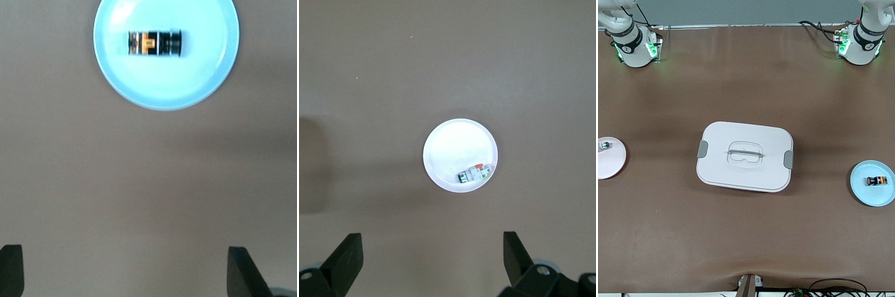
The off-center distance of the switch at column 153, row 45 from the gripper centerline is 18 mm right.
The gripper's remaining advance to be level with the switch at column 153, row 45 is 281 mm.
